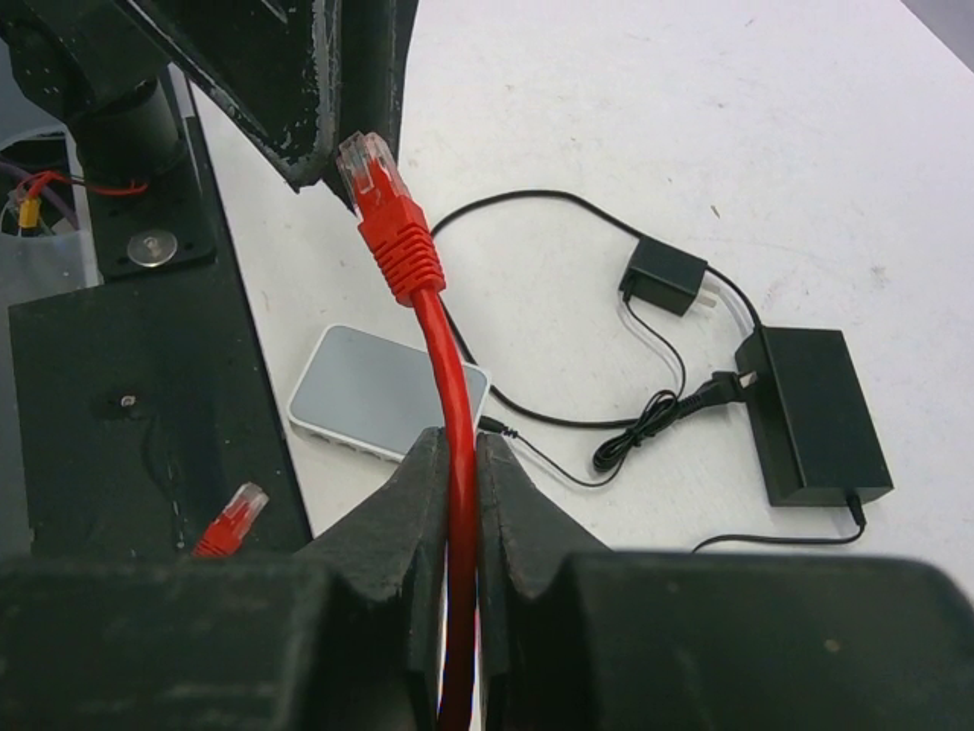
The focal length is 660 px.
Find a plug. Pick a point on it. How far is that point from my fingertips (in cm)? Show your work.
Where the fingertips would meet: at (461, 445), depth ≈ 14.9 cm
Plug: at (665, 273), depth ≈ 43.8 cm
Forward = object depth - fingertip depth = 43.8 - 14.9 = 28.9 cm
Right of the fingertips ≈ 13.0 cm
Down from the fingertips ≈ -7.9 cm
Total distance = √(forward² + right² + down²) = √(28.9² + 13.0² + (-7.9)²) = 32.7 cm
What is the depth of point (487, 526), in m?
0.098
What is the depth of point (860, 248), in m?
0.502
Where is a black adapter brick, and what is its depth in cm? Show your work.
Pixel: (808, 411)
Edges: (792, 329), (833, 504)
Size in the image = √((833 - 792)² + (504 - 329)²) = 180 px
True size ≈ 10.7 cm
Depth = focal length · true size / size in the image = 660 · 10.7 / 180 = 39.2 cm
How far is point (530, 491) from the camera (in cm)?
10.6
